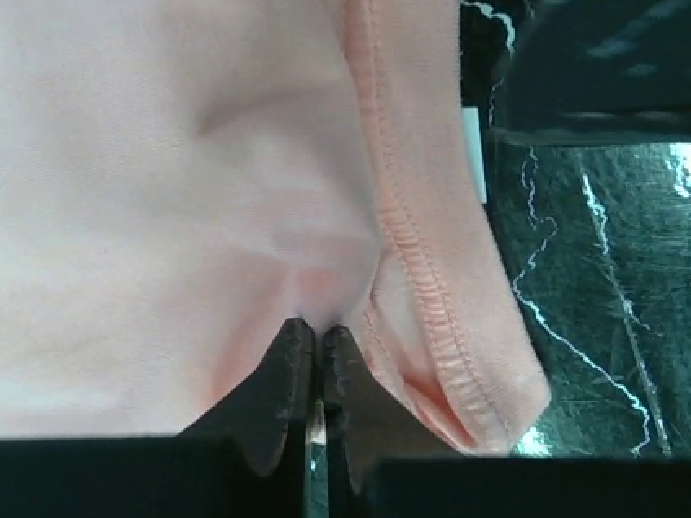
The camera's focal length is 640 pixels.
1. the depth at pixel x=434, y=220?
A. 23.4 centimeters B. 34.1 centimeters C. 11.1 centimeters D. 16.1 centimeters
D
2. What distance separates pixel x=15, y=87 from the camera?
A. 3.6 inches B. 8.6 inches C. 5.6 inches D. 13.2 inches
C
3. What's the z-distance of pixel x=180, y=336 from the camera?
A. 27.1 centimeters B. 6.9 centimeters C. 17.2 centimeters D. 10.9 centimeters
C
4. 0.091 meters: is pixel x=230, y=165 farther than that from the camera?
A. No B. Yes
B
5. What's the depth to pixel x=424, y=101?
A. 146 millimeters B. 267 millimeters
A
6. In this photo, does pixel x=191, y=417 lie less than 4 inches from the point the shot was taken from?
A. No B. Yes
A
